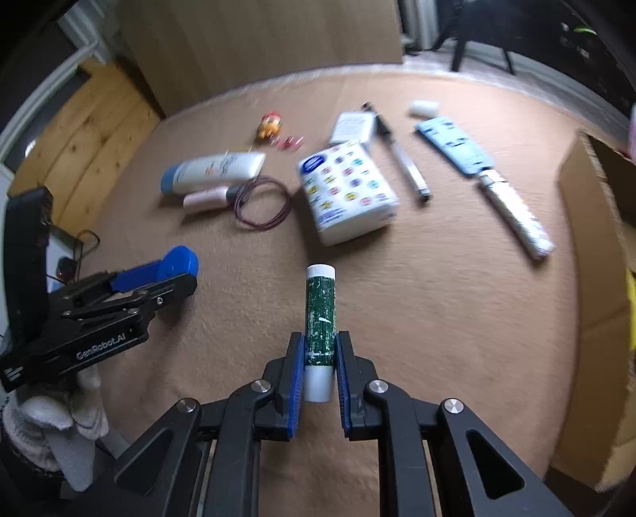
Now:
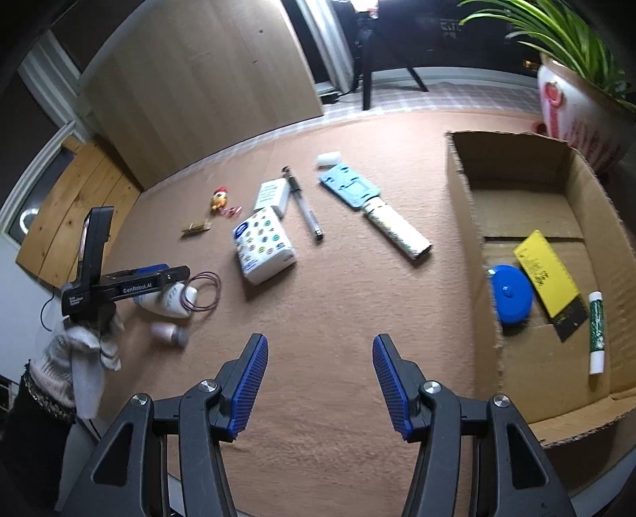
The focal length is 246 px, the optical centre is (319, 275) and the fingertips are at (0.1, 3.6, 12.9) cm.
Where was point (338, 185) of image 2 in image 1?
[442, 141]
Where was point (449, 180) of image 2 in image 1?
[561, 177]
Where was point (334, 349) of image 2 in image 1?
[439, 359]
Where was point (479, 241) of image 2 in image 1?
[624, 266]
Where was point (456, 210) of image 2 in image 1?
[568, 213]
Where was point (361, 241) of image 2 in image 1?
[476, 218]
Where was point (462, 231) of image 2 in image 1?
[577, 241]
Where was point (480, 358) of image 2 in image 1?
[578, 391]
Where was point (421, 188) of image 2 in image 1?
[533, 176]
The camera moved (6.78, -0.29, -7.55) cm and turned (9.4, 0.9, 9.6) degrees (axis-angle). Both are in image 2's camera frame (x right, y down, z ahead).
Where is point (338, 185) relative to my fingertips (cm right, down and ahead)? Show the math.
In image 1: (442, 141)
Lens distortion: too large to triangulate
Depth by eye ≈ 27.2 cm
Right of the camera ≈ 2.2 cm
Down from the camera ≈ -10.4 cm
From the fingertips = (right, down, depth) − fingertips = (2.2, -10.4, 27.2) − (0.1, 3.6, 12.9) = (2.1, -14.0, 14.3) cm
Between the fingers? no
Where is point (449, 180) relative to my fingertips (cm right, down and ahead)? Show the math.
In image 1: (561, 177)
Lens distortion: too large to triangulate
Depth by eye ≈ 21.7 cm
Right of the camera ≈ 13.6 cm
Down from the camera ≈ -10.0 cm
From the fingertips = (right, down, depth) − fingertips = (13.6, -10.0, 21.7) − (0.1, 3.6, 12.9) = (13.5, -13.6, 8.8) cm
Between the fingers? no
